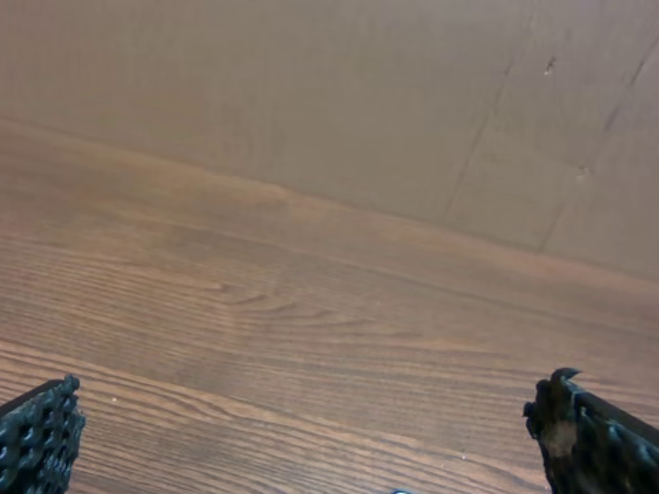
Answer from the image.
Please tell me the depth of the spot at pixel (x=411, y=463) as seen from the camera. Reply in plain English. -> Measured from the camera, the spot at pixel (x=411, y=463) is 291 millimeters away.
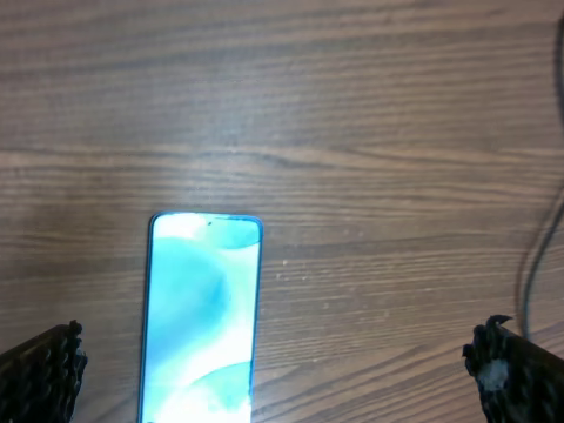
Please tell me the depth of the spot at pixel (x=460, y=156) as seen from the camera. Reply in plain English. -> Measured from the camera, the spot at pixel (x=460, y=156) is 327 millimeters away.
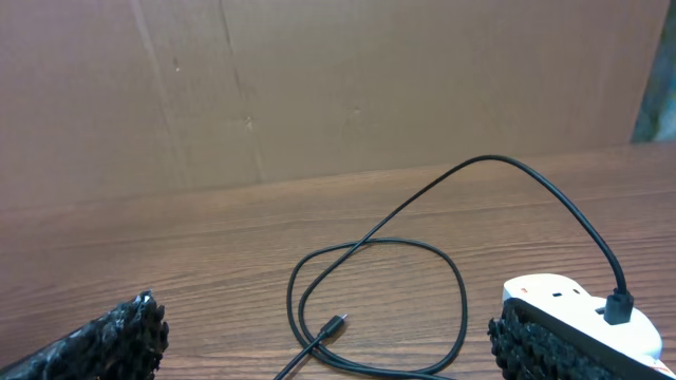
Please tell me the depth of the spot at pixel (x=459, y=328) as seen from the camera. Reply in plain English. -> Measured from the camera, the spot at pixel (x=459, y=328) is 303 millimeters away.
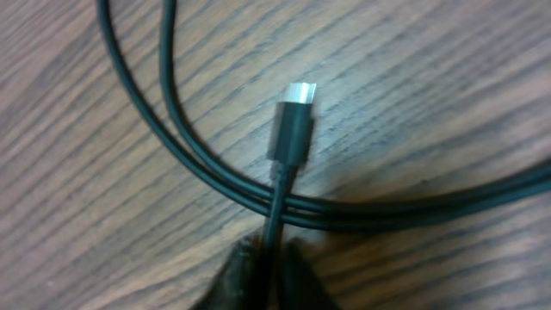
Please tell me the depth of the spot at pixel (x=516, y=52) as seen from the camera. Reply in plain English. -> Measured from the camera, the spot at pixel (x=516, y=52) is 90 millimeters away.
